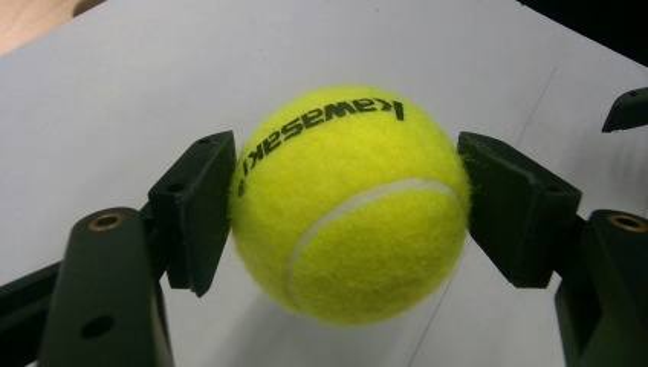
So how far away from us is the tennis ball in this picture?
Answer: About 77 mm.
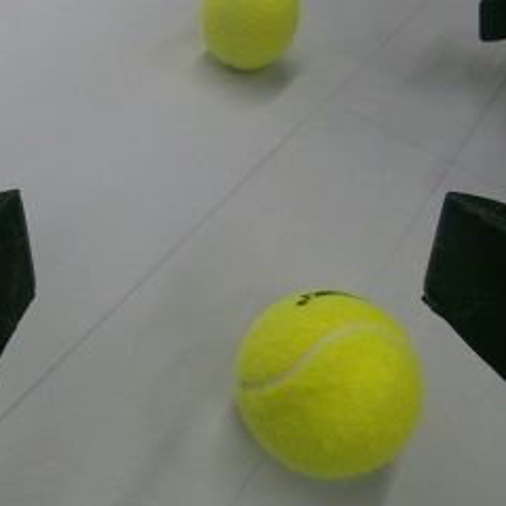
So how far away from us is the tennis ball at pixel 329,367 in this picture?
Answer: About 143 mm.
